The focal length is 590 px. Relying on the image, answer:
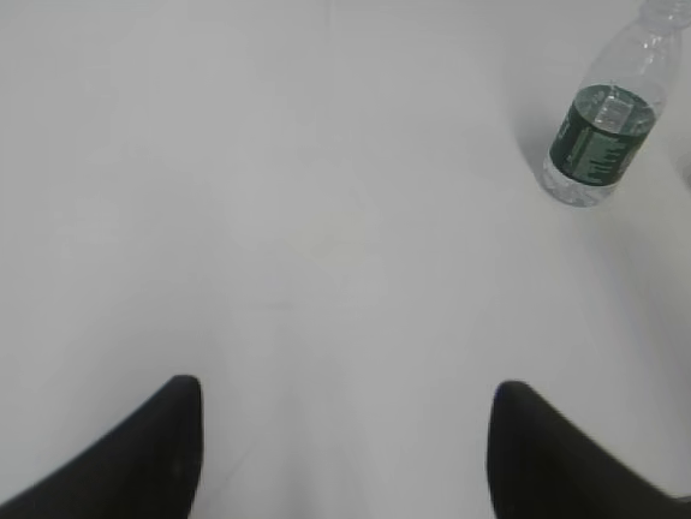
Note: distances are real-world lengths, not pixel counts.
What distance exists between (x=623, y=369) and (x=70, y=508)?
15.06 inches

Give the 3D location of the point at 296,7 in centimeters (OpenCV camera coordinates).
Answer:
(-5.3, -27.3, 64.0)

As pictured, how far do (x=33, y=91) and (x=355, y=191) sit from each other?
0.990ft

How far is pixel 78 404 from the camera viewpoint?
0.347 m

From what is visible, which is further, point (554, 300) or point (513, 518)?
point (554, 300)

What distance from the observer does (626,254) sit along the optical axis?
0.451 meters

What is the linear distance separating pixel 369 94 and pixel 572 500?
505 millimetres

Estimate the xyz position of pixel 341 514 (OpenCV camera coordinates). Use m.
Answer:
(-0.002, 0.136, 0.320)

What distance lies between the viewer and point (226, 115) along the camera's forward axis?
1.704 feet

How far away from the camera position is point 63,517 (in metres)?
0.072

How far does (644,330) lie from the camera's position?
40.9 centimetres

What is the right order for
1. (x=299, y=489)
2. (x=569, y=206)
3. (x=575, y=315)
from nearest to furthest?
1. (x=299, y=489)
2. (x=575, y=315)
3. (x=569, y=206)

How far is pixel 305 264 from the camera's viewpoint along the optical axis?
1.386 ft

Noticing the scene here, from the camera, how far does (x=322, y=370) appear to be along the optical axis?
372 millimetres

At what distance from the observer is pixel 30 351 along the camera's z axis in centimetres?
36.6

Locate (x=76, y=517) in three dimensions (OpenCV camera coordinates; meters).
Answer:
(-0.032, 0.031, 0.072)

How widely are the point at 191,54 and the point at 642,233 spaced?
0.433 metres

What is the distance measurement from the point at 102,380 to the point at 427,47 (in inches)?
17.62

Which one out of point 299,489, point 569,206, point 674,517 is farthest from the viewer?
point 569,206

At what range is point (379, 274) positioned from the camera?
0.422 m

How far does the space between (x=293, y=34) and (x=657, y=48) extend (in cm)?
34.9

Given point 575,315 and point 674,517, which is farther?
point 575,315

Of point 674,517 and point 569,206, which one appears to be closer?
point 674,517
